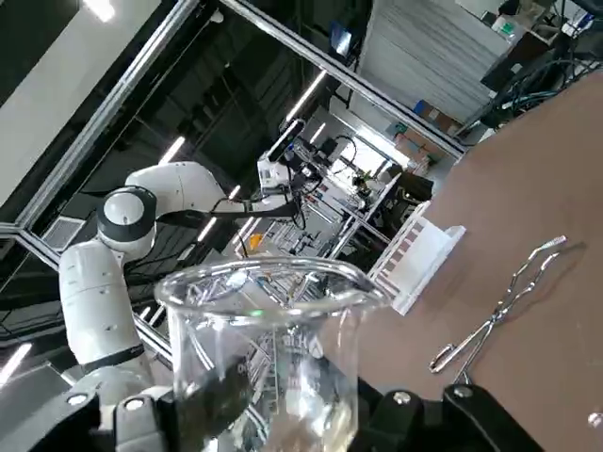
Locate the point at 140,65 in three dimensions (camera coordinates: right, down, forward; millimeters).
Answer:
(-581, -583, 1300)

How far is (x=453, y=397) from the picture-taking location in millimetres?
112

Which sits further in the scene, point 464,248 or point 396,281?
point 396,281

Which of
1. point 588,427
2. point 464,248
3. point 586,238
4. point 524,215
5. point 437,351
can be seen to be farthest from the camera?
point 464,248

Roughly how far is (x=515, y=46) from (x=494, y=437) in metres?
1.22

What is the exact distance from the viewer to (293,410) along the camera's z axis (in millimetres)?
121

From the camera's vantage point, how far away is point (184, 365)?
0.12 metres

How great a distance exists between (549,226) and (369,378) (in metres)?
0.41

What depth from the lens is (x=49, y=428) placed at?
100 millimetres

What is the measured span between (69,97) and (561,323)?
9.359 feet

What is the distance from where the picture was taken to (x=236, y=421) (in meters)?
0.12

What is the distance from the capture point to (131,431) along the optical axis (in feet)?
0.33

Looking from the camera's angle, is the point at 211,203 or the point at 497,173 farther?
the point at 497,173

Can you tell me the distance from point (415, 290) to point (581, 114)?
416 millimetres

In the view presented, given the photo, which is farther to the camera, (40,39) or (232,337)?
(40,39)

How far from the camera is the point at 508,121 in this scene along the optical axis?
97.7 cm

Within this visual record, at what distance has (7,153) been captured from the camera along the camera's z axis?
231.0 centimetres

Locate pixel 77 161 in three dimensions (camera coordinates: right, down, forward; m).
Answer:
(-0.822, -0.242, 1.323)

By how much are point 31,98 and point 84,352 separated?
2.46 meters

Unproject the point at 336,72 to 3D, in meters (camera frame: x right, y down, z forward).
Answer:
(0.120, -0.550, 1.283)

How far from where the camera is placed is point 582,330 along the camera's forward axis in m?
0.30

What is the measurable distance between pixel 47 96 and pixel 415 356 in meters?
2.72

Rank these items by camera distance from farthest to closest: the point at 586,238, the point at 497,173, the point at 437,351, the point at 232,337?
the point at 497,173, the point at 437,351, the point at 586,238, the point at 232,337
